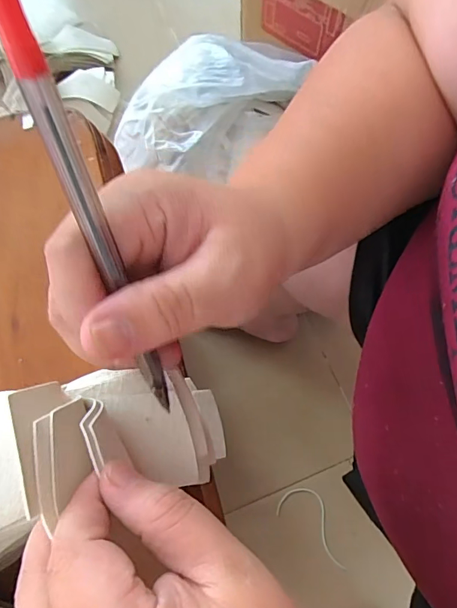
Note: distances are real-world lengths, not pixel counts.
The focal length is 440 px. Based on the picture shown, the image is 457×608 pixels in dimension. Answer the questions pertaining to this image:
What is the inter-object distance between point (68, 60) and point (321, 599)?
39.06 inches

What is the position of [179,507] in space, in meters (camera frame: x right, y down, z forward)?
(-0.017, 0.071, 0.147)

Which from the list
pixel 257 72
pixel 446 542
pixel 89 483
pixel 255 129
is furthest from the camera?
pixel 255 129

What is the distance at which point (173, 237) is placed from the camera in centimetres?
15.9

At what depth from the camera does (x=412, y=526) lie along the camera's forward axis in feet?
0.79

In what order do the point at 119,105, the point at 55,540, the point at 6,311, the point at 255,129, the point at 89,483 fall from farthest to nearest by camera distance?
the point at 119,105 → the point at 255,129 → the point at 6,311 → the point at 89,483 → the point at 55,540

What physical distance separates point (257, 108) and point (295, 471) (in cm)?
56.8

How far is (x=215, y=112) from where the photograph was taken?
638 millimetres

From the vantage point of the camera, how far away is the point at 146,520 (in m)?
0.14

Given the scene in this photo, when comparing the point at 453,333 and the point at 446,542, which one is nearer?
the point at 453,333

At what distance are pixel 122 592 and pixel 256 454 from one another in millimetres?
576

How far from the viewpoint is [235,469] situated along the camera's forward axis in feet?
2.17

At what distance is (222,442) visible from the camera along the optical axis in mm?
268

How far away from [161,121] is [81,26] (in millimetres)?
432

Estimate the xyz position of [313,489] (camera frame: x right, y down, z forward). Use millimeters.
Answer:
(134, 291, 660)

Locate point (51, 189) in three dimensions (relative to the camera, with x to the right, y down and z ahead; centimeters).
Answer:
(-13.2, -8.4, 34.1)

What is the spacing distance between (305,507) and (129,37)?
37.75 inches

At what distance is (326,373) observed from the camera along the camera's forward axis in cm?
71.4

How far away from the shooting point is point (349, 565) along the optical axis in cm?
62.2

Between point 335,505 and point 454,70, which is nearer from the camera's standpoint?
point 454,70

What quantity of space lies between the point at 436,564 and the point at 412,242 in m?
0.20

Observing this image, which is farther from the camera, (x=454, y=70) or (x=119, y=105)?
(x=119, y=105)

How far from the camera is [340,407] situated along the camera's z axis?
2.293 ft
